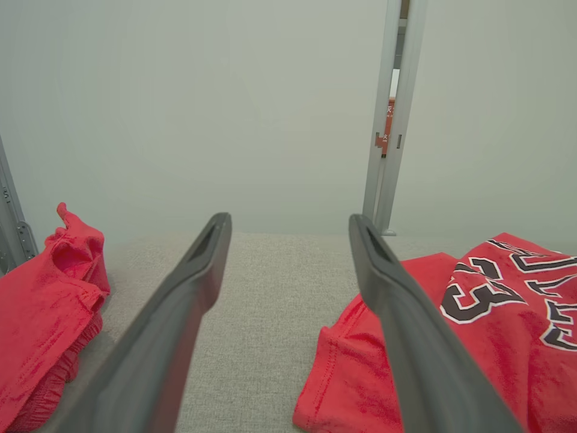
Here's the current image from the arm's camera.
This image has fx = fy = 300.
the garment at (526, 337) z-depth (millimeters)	231
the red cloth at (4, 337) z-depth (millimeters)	216
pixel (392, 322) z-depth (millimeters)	75
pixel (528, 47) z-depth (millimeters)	650
